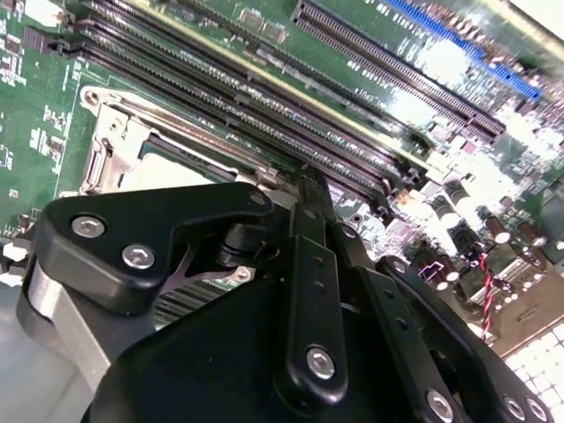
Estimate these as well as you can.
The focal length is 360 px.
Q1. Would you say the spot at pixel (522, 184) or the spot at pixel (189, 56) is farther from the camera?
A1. Ranking the spot at pixel (522, 184) and the spot at pixel (189, 56) by depth, the farther comes out as the spot at pixel (522, 184).

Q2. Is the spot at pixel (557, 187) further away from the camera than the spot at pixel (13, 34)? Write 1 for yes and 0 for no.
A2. 1

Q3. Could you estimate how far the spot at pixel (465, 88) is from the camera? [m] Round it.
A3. In this image, the depth of the spot at pixel (465, 88) is roughly 0.13 m.

